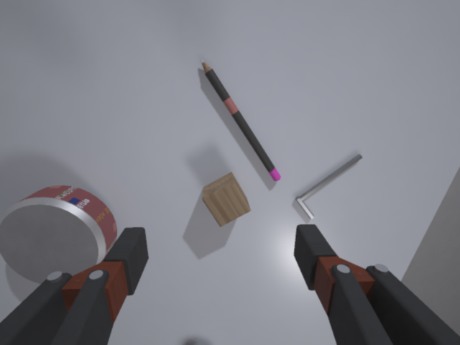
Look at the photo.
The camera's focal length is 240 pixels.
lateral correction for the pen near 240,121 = right
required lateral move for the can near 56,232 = left
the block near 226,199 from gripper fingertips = 7.2cm
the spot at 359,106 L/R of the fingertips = right
